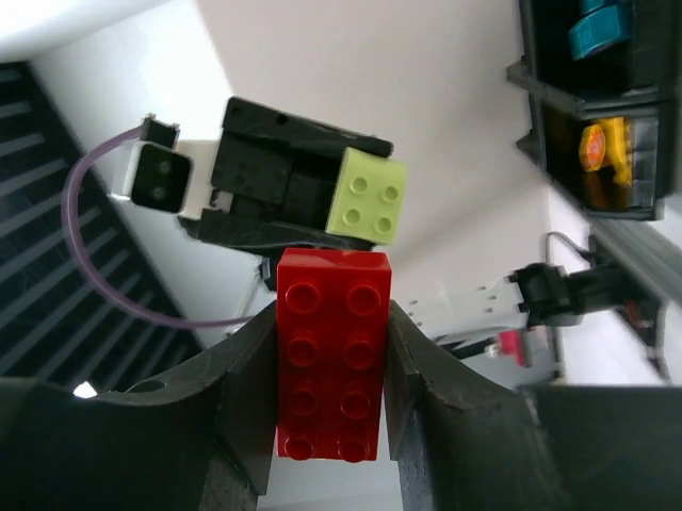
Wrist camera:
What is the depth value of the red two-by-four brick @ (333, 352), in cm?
approx. 11.3 cm
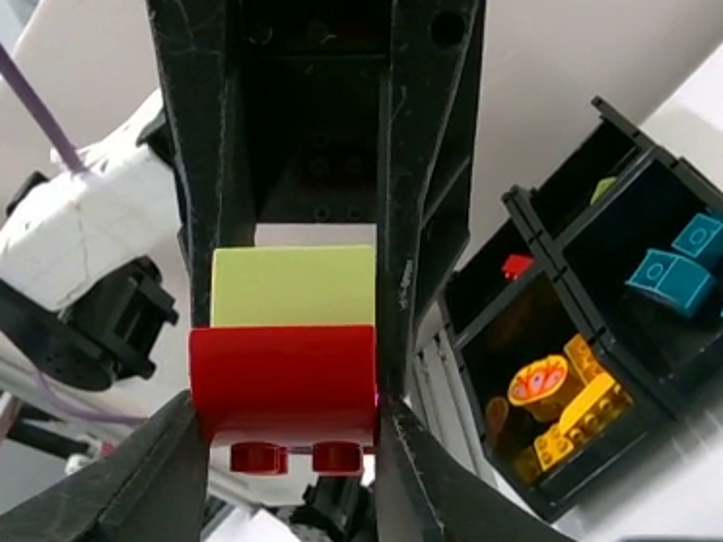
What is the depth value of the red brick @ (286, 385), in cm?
approx. 12.6 cm
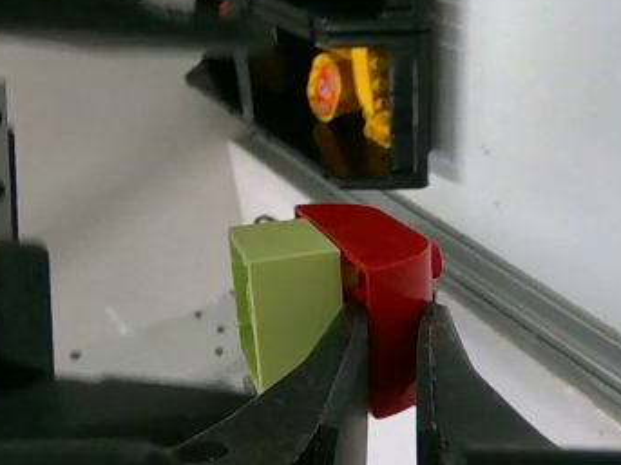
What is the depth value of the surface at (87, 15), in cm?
approx. 15.2 cm
